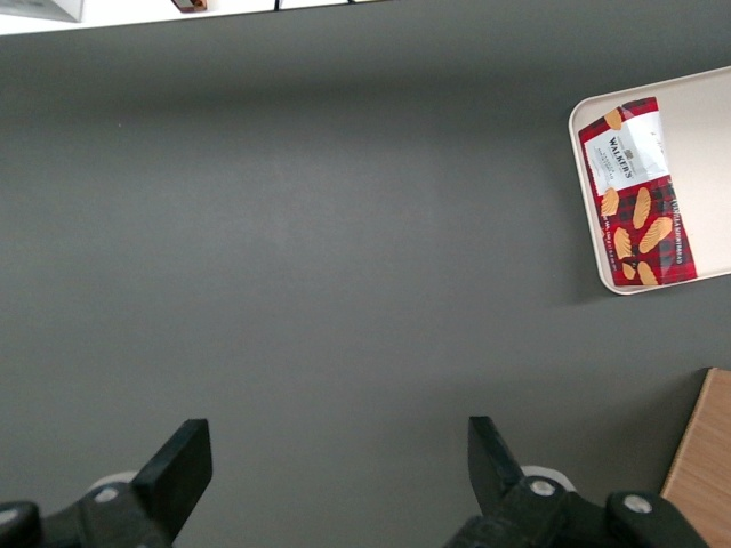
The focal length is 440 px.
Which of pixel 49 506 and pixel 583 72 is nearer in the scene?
pixel 583 72

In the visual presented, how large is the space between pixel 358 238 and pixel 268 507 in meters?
0.399

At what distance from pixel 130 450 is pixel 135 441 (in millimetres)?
15

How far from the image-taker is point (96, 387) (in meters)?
0.627

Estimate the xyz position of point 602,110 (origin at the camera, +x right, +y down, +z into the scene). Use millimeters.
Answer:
(314, -228, 591)

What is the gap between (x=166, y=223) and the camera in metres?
0.619

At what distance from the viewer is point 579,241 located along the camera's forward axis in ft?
1.959

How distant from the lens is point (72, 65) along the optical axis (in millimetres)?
620

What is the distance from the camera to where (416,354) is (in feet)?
1.995

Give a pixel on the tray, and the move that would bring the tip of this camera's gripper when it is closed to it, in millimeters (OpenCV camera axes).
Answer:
[708, 126], offset (465, -258, 424)

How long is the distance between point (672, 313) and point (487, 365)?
258mm

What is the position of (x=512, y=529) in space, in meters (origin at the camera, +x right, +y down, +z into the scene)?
(0.027, 0.047, 0.084)

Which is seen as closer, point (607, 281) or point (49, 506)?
point (607, 281)

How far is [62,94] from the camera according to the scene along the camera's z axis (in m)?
0.621

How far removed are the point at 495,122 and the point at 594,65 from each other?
0.153 m

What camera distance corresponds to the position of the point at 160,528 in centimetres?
11.5

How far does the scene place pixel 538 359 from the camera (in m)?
0.602
